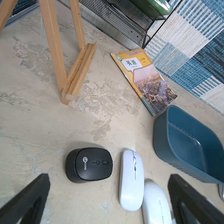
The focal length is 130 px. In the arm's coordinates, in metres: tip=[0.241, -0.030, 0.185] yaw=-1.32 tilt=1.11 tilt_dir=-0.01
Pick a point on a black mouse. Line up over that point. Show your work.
Black mouse: at (89, 164)
Where the gripper would land: (66, 189)
Offset right in the image ≈ 0.029 m
Offset up in the image ≈ 0.035 m
Image right, in the arm's axes = (cos(yaw), sin(yaw)) = (cos(-1.32), sin(-1.32)) = (0.248, -0.969)
Image up, in the arm's axes = (-sin(yaw), cos(yaw)) = (0.969, 0.248)
Move = offset right × image right + offset up × image up = 0.029 × (0.248, -0.969) + 0.035 × (0.969, 0.248) = (0.041, -0.019) m
Goal = tip + move = (0.241, -0.030) + (0.041, -0.019) = (0.282, -0.049) m
Length of the move = √(0.041² + (-0.019)²) = 0.045 m
Lined up to begin with (within 0.02 m)? 0.045 ≥ 0.02, so no
